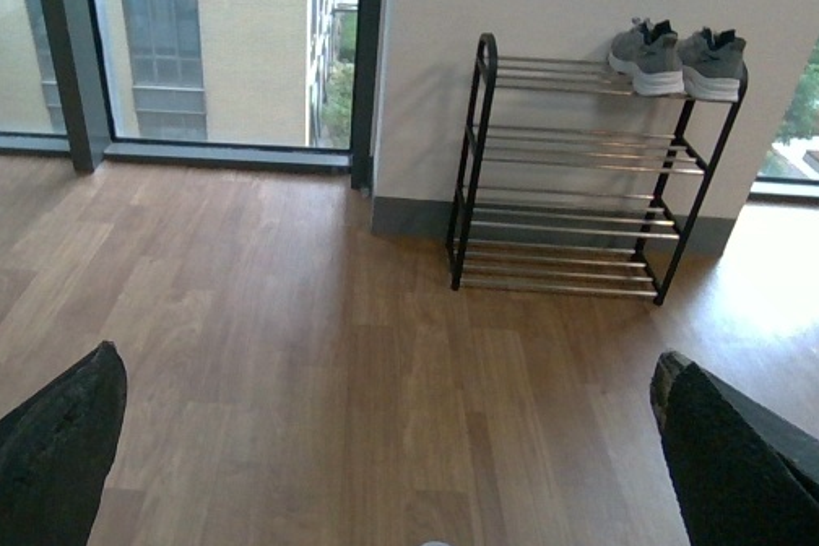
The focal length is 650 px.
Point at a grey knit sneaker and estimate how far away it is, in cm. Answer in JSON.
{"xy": [644, 54], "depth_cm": 111.2}
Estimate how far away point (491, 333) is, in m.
1.190
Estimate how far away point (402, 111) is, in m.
1.274
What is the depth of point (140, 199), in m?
1.561
